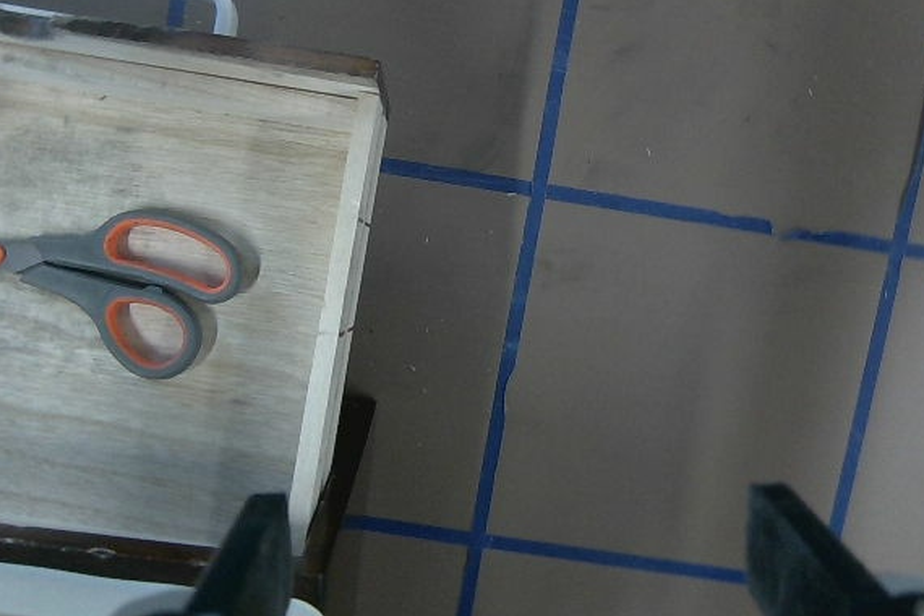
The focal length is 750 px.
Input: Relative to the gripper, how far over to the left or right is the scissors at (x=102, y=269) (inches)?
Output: Left 7.3 in.
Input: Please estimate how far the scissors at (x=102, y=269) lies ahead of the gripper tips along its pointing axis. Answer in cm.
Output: About 20.3 cm.
